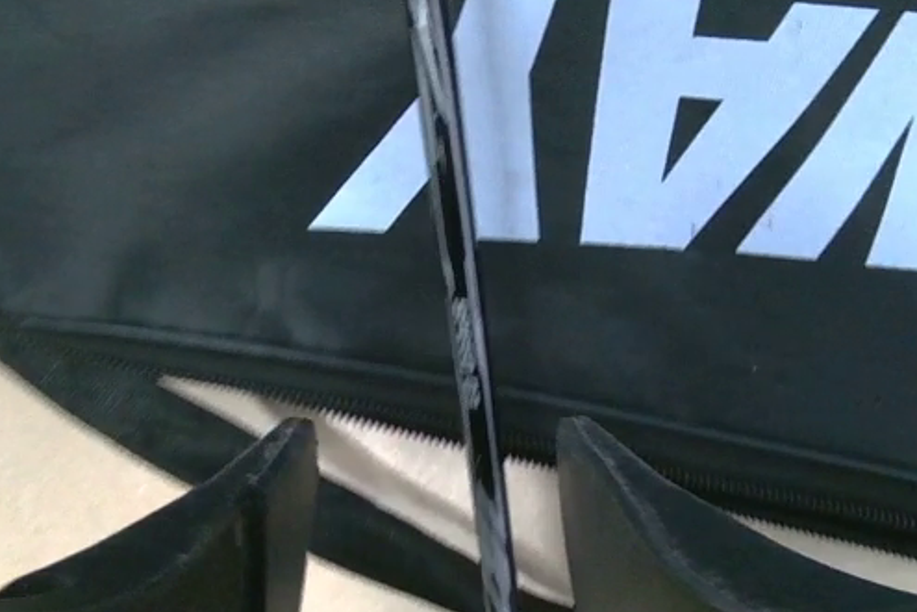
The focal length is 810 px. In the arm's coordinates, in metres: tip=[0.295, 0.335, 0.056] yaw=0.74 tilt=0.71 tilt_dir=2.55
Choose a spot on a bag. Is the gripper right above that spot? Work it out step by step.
Bag: pixel (841, 132)
Where the gripper would land: (459, 397)
Gap right in the picture ≈ 0.073 m
Gap up in the picture ≈ 0.054 m
Picture right, in the arm's axes = (cos(yaw), sin(yaw)) = (cos(0.74), sin(0.74)) = (0.738, 0.674)
Picture up, in the arm's axes = (-sin(yaw), cos(yaw)) = (-0.674, 0.738)
Move = gap right * picture right + gap up * picture up = 0.073 * (0.738, 0.674) + 0.054 * (-0.674, 0.738) = (0.017, 0.089) m
New position = tip + move = (0.295, 0.335) + (0.017, 0.089) = (0.312, 0.424) m
Length of the move = sqrt(0.017^2 + 0.089^2) = 0.091 m
Lined up (within 0.02 m)? 0.091 >= 0.02, so no
